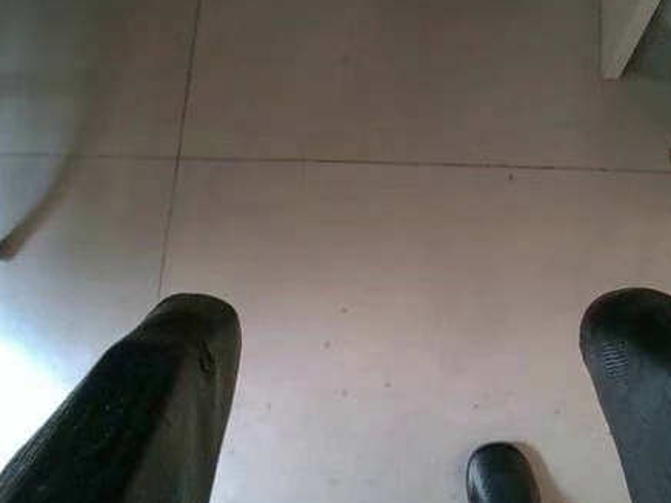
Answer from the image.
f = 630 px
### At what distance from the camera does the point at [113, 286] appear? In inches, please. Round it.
Approx. 28 in.

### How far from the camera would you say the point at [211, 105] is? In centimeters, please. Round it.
Approx. 74 cm.

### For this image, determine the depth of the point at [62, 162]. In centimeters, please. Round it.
Approx. 75 cm.

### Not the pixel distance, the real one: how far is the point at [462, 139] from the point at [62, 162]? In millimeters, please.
Approx. 459 mm.

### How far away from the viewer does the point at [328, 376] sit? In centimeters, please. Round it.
Approx. 65 cm.

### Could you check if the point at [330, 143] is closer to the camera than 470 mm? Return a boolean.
False

